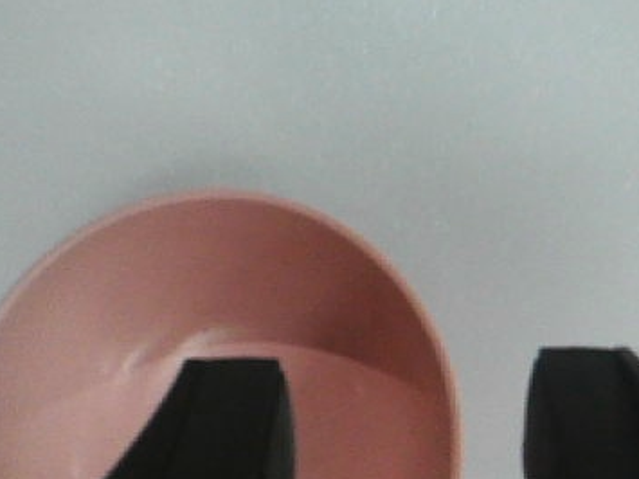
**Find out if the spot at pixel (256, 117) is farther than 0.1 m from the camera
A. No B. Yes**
B. Yes

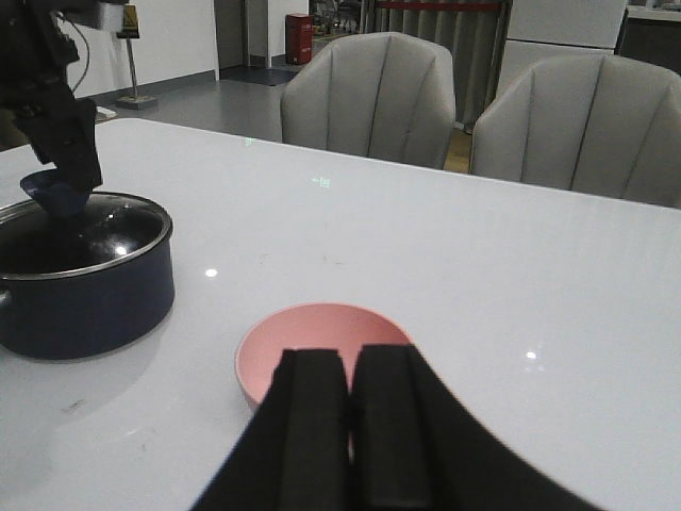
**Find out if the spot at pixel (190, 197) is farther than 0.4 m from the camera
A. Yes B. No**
A. Yes

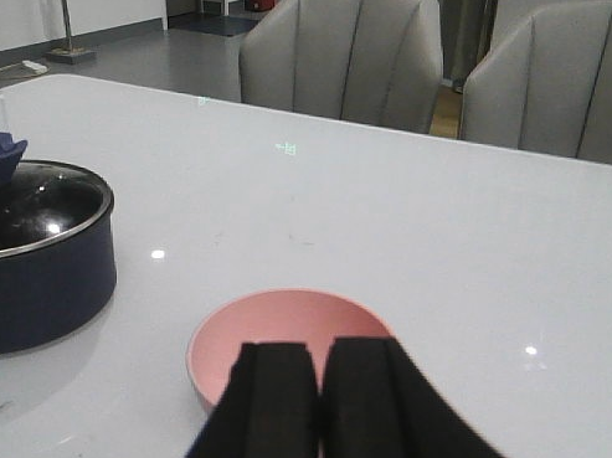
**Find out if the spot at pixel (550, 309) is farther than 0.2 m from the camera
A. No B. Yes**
B. Yes

